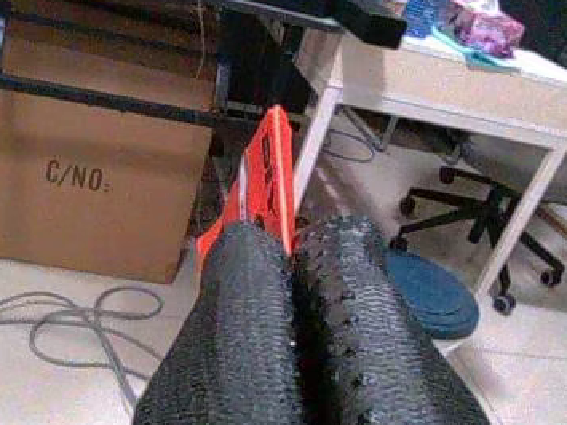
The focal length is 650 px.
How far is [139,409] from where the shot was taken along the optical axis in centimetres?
6.5

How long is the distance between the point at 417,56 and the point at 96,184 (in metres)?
0.68

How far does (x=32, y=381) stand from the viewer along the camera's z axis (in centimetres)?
114.1

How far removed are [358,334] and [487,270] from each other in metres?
1.47

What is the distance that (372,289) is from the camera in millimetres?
74

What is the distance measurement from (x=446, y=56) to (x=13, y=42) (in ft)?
2.56

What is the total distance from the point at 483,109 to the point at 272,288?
1.26 meters

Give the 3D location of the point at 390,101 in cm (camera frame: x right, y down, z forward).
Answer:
(19.6, -20.5, 120.9)

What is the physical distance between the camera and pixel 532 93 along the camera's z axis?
4.155 ft

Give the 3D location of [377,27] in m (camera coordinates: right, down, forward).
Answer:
(0.148, -0.291, 1.026)

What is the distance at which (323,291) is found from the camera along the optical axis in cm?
7.6

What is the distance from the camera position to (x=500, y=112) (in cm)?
127.5

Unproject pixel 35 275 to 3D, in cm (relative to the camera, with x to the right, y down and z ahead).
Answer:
(-53.7, 13.7, 137.5)

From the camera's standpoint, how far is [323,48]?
3.890ft

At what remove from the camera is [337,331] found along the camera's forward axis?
6.9 centimetres

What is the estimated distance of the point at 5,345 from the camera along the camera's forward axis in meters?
1.19
